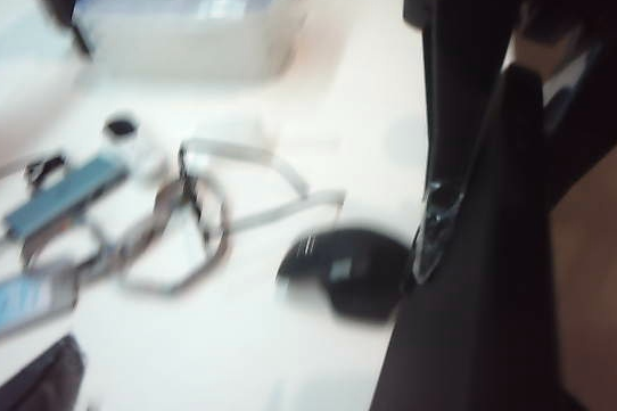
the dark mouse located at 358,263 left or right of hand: right
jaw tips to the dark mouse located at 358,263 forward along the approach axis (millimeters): 247
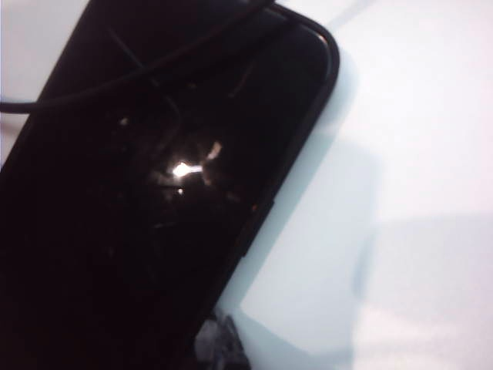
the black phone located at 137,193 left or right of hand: left
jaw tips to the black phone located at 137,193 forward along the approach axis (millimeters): 28
